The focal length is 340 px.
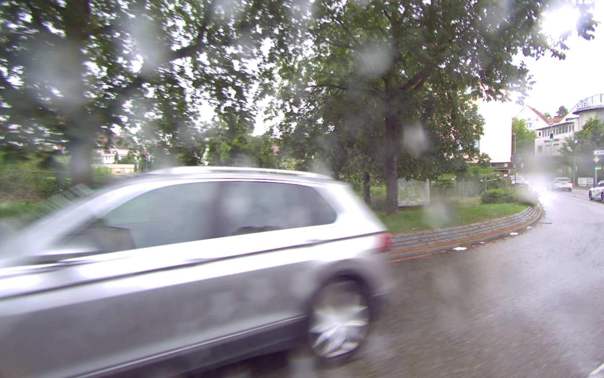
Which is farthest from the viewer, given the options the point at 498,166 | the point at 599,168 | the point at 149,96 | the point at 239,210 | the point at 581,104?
the point at 581,104

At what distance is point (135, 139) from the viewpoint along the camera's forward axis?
12105 mm

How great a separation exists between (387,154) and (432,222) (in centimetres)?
323

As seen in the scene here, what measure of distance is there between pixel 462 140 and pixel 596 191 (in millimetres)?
18108

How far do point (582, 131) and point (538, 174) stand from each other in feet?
53.3

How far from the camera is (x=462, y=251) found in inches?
339

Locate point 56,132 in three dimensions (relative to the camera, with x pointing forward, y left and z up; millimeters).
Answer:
(5280, 3750, 839)

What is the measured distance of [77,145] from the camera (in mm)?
6537

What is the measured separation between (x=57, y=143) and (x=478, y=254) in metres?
8.91

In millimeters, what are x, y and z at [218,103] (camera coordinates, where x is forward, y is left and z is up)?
(10252, 2493, 2458)

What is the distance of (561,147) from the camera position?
58767 mm

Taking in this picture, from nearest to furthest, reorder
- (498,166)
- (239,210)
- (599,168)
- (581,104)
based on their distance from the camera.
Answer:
(239,210)
(498,166)
(599,168)
(581,104)

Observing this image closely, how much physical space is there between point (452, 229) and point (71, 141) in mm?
9500

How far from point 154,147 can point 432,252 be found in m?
10.3

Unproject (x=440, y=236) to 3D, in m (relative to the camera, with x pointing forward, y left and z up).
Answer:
(9.12, -3.72, -1.22)

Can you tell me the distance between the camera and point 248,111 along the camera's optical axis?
10521 millimetres

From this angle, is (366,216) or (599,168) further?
(599,168)

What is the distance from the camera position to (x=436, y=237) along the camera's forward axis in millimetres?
9045

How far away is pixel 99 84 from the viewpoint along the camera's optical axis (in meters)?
7.73

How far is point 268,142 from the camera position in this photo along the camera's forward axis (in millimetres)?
13711

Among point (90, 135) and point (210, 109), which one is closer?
point (90, 135)

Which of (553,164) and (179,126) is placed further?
(553,164)

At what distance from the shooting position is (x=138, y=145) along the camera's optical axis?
43.5ft
